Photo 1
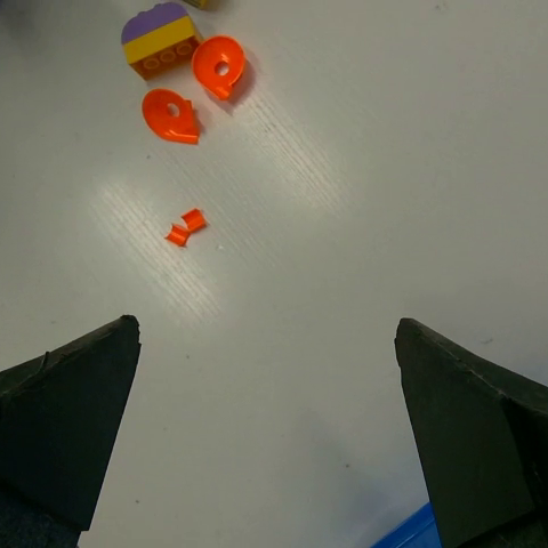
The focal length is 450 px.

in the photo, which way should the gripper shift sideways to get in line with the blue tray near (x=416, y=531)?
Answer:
right
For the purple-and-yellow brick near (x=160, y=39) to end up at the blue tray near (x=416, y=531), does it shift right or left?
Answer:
right
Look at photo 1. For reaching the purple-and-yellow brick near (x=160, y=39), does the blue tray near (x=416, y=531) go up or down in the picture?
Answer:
up
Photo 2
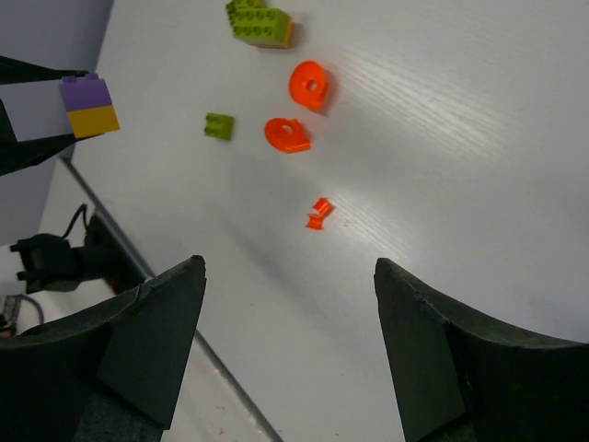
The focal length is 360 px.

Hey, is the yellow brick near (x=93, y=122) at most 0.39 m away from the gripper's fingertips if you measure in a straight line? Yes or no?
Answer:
yes
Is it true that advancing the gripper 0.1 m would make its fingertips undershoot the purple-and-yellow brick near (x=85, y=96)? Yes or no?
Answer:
yes
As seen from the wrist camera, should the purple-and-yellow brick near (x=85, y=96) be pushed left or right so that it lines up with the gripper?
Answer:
right
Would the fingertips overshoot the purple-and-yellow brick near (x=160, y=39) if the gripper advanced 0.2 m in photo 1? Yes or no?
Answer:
no
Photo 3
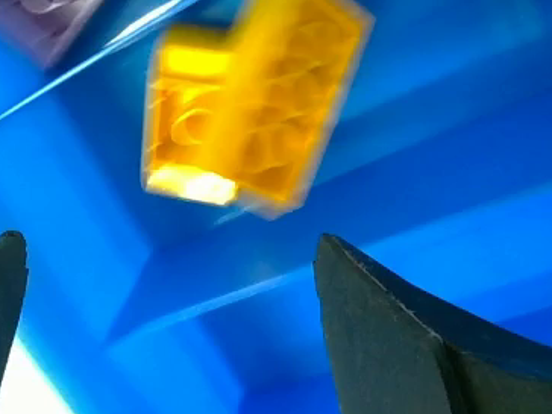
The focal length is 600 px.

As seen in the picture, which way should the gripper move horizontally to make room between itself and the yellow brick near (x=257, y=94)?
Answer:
left
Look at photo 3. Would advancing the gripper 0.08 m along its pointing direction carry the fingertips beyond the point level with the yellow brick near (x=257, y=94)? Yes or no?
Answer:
yes
